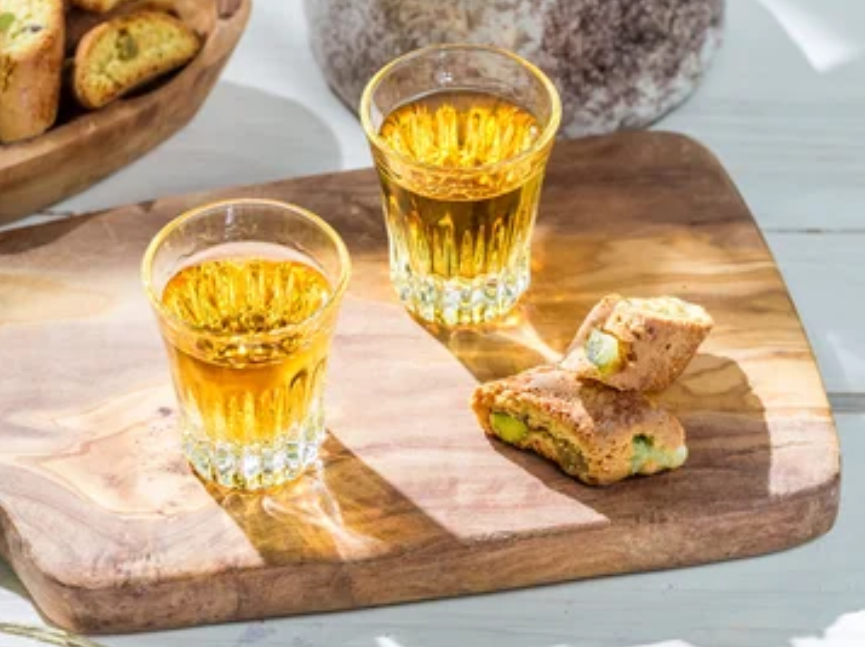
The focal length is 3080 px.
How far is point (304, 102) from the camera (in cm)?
90.8
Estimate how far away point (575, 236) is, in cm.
83.4
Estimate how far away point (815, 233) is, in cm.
85.5
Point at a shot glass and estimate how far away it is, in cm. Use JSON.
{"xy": [248, 335], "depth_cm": 74.3}
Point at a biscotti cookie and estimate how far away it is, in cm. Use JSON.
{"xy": [580, 425], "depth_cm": 75.4}
